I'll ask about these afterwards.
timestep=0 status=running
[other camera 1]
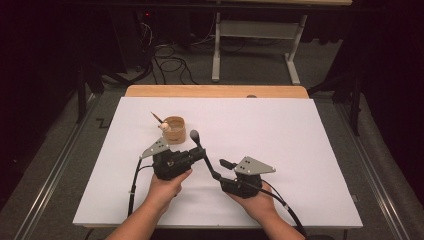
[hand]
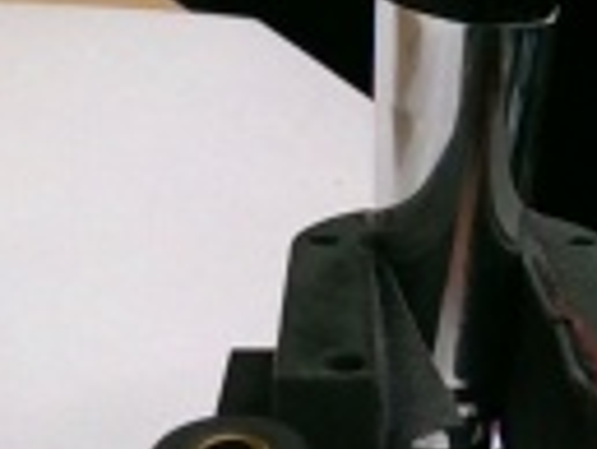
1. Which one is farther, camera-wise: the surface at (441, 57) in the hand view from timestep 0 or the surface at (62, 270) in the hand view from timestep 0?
The surface at (62, 270) in the hand view from timestep 0, I'd say.
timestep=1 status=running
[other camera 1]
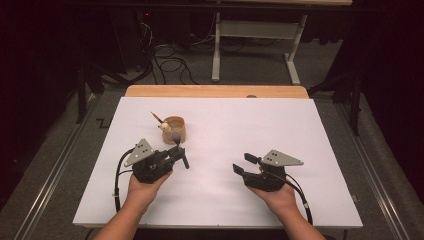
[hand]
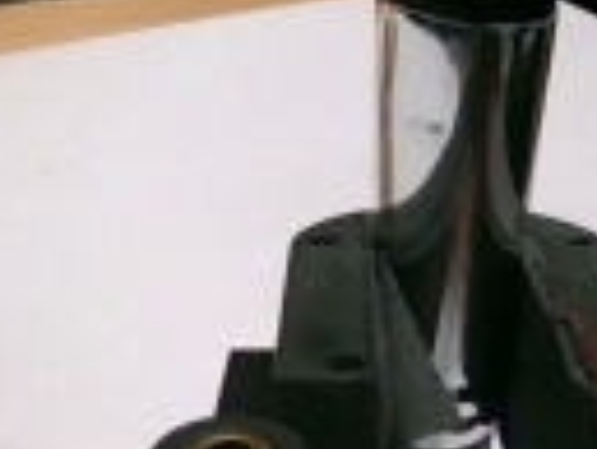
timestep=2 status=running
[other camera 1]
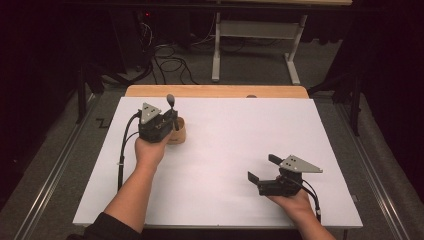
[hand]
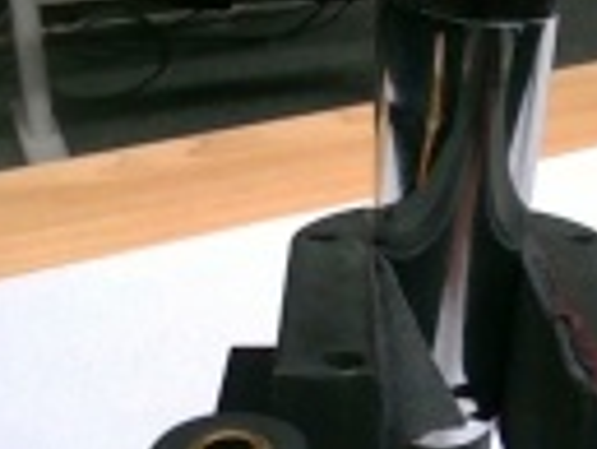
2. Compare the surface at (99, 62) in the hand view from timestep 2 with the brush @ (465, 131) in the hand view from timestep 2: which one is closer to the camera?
That would be the brush @ (465, 131) in the hand view from timestep 2.
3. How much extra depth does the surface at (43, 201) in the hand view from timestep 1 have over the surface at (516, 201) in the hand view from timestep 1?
I'd say 259 mm.
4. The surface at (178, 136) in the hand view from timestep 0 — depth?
The camera is 443 mm from the surface at (178, 136) in the hand view from timestep 0.
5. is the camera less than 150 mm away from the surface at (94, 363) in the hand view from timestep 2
no
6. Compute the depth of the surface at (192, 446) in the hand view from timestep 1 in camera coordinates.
71 mm.
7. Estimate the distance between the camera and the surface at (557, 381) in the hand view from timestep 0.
It's 82 mm away.
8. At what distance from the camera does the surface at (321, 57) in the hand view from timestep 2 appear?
About 2037 mm from the camera.
